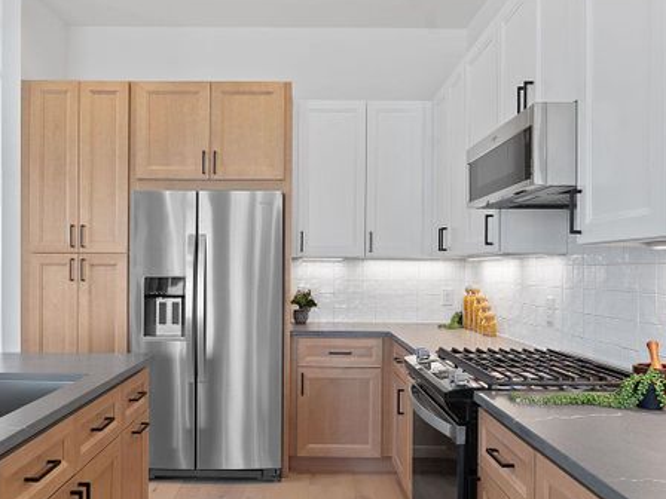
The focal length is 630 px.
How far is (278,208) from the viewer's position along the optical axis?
3.79m

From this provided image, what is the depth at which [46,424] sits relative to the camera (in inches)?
59.1

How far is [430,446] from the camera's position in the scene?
2.35 metres

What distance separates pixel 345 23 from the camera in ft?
14.6

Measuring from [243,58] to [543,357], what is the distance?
300 centimetres

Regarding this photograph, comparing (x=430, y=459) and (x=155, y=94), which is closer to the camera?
(x=430, y=459)

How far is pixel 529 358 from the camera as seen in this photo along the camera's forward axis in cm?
262

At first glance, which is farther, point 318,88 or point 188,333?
point 318,88

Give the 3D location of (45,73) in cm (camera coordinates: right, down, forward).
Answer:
(-190, -115, 411)

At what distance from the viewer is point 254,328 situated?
12.3ft

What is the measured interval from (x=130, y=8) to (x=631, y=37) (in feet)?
11.1

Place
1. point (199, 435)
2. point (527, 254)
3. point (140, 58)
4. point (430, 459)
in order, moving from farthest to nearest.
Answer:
point (140, 58)
point (199, 435)
point (527, 254)
point (430, 459)

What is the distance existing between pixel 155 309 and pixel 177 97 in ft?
4.30

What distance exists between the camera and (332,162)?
422 centimetres

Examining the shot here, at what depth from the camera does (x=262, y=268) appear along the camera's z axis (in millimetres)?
3765

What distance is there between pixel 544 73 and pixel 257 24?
8.68 feet

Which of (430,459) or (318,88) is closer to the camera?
(430,459)

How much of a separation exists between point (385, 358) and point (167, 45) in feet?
8.76

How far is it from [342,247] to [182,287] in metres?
1.10

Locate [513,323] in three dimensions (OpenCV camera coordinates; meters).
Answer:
(1.00, 0.42, 3.55)

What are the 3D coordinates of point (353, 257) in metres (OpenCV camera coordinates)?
(0.13, 0.06, 4.29)

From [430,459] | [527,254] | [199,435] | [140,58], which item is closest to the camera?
[430,459]

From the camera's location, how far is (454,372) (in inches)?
88.3
